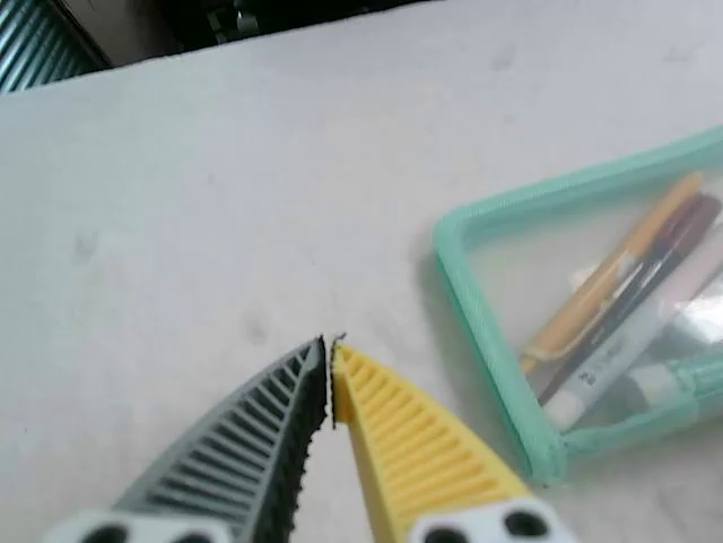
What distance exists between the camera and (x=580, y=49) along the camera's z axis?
0.37m

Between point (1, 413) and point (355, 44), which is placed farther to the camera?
point (355, 44)

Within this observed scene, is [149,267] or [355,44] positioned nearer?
[149,267]

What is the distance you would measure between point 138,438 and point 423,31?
14.41 inches

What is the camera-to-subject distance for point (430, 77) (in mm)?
377

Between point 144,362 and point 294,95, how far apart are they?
9.13 inches

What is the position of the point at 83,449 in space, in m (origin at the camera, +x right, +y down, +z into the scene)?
(-0.129, 0.083, 0.237)

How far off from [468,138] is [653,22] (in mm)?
179

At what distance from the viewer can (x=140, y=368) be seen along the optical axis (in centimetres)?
26.2

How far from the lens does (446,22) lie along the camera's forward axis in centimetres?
42.6

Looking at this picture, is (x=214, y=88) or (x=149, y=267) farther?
(x=214, y=88)

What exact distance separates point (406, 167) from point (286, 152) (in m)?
0.09

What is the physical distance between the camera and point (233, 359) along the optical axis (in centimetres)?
25.5

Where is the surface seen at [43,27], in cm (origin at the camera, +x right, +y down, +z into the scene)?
(-57.3, -43.8, 91.7)

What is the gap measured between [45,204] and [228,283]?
0.17 metres

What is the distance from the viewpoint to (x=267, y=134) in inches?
14.53

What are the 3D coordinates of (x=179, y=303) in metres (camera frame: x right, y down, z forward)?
(-0.101, 0.018, 0.284)

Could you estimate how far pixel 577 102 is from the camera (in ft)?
1.09

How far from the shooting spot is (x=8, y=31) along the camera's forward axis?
84.2cm

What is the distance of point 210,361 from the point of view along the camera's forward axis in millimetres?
256

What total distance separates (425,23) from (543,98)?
148 mm
